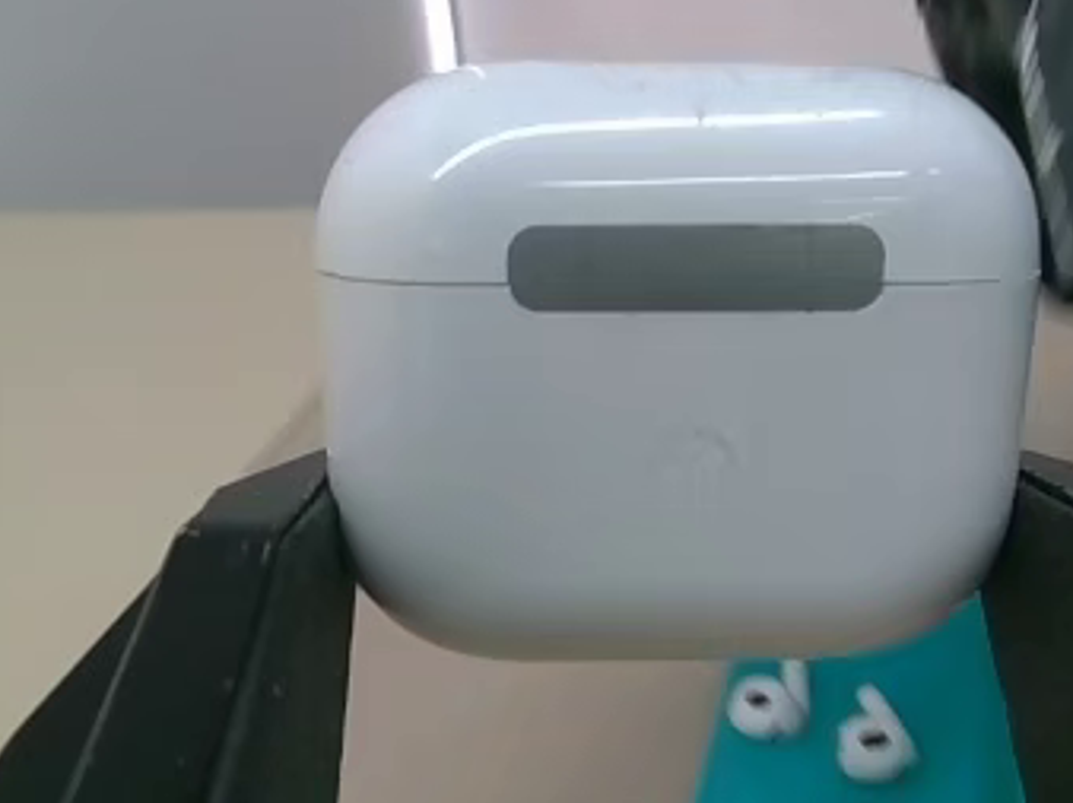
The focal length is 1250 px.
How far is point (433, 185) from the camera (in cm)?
8.1
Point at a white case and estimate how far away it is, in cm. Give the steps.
Position in the image: (680, 328)
Opposite edges: (328, 360), (1026, 360)
Apparent span = 1026 - 328 = 698 px
Real span ≈ 4.8 cm
Depth = focal length × real span / apparent span = 1250 × 4.8 / 698 = 8.6 cm
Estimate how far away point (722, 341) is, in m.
0.083
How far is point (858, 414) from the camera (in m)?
0.084
